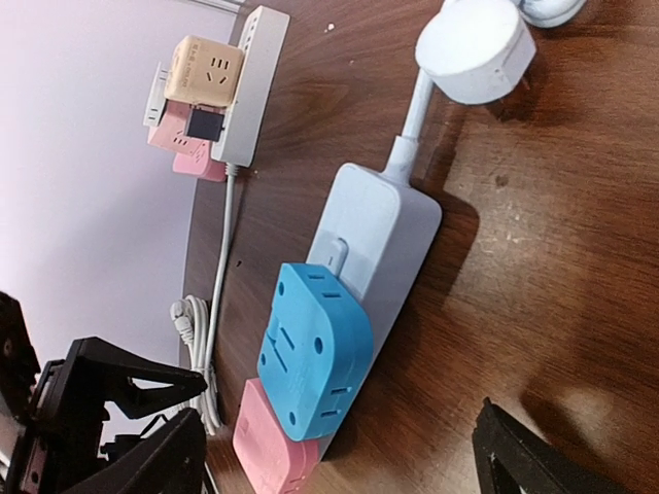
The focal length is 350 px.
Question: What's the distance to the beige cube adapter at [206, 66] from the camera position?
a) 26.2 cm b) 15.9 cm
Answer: a

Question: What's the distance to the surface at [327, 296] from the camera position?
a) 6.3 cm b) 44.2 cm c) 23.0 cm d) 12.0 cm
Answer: d

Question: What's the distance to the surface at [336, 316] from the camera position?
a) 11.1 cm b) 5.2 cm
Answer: a

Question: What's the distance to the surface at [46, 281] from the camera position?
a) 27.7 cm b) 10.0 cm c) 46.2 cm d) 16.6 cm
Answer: c

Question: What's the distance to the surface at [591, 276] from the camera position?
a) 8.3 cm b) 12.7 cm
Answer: a

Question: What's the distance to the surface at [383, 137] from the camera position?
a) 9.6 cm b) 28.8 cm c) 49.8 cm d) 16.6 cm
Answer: d

